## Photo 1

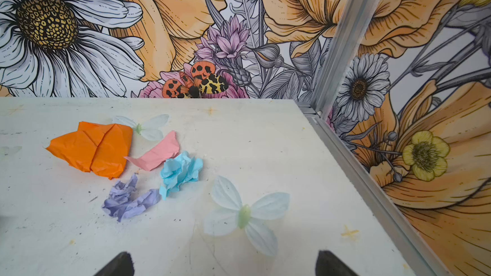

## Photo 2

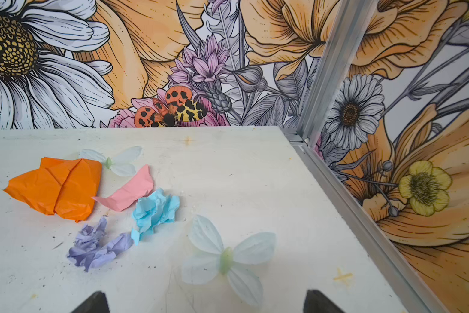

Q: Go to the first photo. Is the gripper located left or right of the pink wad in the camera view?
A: right
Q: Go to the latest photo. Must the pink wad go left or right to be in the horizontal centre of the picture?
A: right
